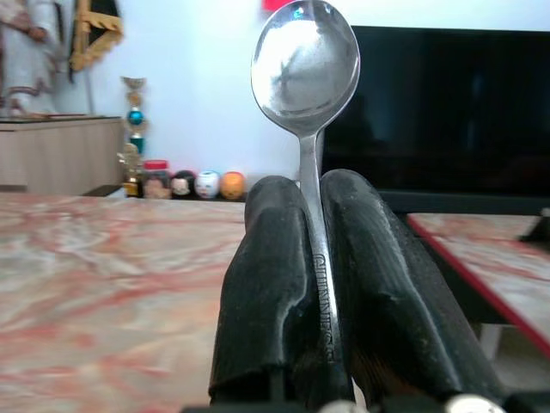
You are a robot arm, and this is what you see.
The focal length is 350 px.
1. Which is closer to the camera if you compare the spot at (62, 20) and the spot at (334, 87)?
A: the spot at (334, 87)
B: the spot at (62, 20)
A
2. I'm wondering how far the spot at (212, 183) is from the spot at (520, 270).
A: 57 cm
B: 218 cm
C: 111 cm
C
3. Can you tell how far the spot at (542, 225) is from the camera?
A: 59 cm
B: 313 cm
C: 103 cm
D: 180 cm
A
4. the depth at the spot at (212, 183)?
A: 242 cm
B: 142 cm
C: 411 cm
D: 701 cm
B
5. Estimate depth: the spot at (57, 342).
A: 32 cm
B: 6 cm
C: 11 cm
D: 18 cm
A
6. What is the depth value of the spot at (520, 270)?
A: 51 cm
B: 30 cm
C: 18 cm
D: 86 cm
A
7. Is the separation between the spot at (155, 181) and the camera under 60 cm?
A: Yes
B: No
B
